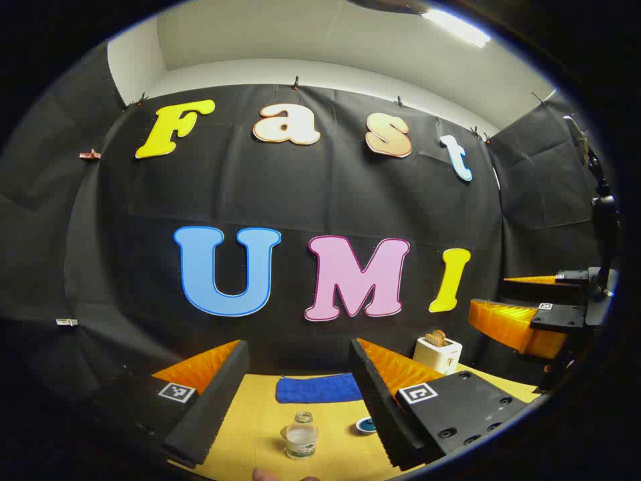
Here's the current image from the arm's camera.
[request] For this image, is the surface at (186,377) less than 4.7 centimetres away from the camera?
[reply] Nope.
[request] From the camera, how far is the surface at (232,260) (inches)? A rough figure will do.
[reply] 24 inches.
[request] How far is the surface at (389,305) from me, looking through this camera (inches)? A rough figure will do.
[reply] 28 inches.
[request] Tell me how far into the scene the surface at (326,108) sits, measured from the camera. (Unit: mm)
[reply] 709 millimetres.
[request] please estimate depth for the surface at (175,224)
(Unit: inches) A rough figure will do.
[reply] 23 inches.
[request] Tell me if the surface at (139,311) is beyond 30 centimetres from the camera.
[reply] Yep.
